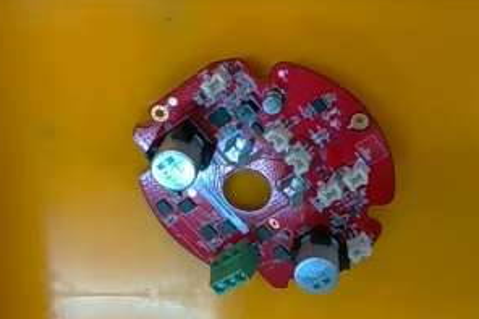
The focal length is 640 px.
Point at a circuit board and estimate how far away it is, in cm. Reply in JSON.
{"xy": [262, 172], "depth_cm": 22.6}
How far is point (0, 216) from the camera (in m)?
0.24
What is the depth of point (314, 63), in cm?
22.5
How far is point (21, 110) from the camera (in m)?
0.23
